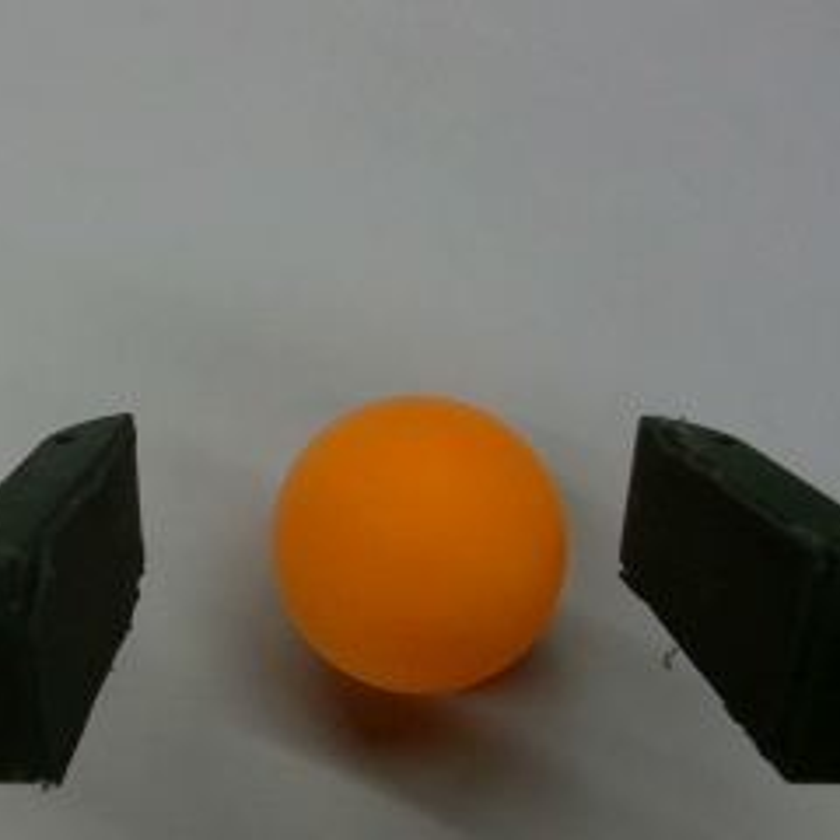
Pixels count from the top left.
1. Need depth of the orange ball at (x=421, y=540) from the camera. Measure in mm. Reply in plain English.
Seen from the camera, the orange ball at (x=421, y=540) lies at a depth of 93 mm.
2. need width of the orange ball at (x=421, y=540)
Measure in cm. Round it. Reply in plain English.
The breadth of the orange ball at (x=421, y=540) is about 4 cm.
